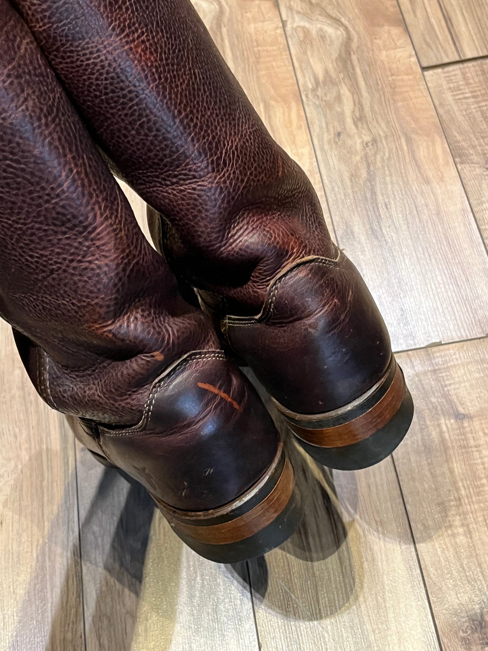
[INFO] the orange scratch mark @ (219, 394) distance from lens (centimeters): 45.9
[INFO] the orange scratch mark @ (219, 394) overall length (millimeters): 27
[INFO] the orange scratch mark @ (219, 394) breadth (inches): 0.1
